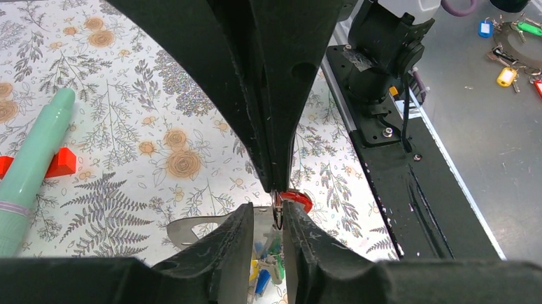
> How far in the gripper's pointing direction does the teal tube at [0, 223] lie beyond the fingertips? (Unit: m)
0.071m
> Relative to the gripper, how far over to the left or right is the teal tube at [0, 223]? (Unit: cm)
27.2cm left
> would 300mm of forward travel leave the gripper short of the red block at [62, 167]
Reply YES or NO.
NO
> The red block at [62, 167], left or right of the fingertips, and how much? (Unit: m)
0.249m left
